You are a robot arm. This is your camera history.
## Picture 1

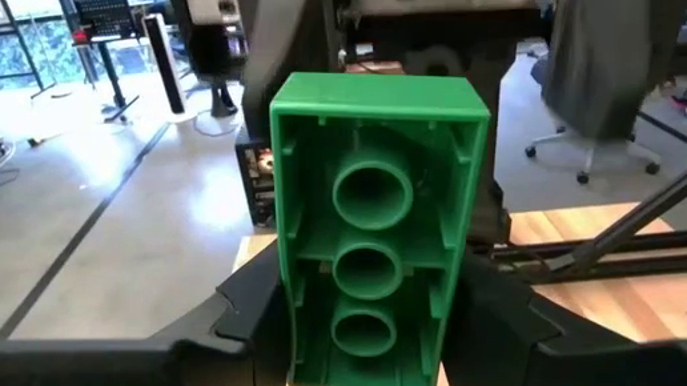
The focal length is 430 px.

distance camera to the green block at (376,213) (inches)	2.9
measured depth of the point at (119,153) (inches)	130.1
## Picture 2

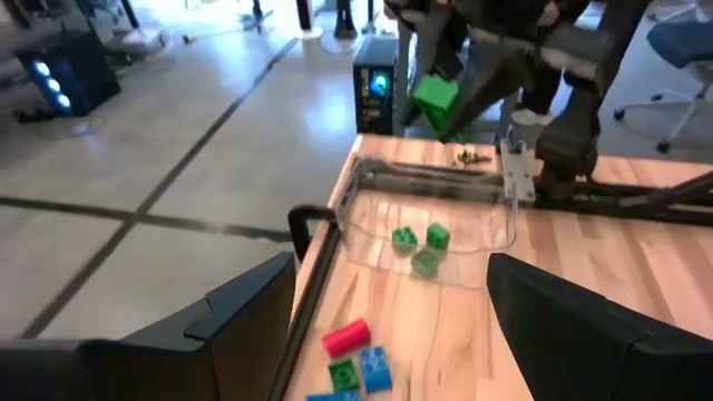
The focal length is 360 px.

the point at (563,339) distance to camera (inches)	2.8
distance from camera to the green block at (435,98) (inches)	10.5
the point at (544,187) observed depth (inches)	25.4
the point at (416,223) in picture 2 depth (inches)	25.2
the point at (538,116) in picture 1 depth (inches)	127.1
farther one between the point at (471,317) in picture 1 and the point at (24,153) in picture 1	point at (24,153) in picture 1
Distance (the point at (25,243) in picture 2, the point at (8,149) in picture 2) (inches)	44.3
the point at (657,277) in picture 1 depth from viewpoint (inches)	26.3
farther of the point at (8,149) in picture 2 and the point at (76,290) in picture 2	point at (8,149) in picture 2
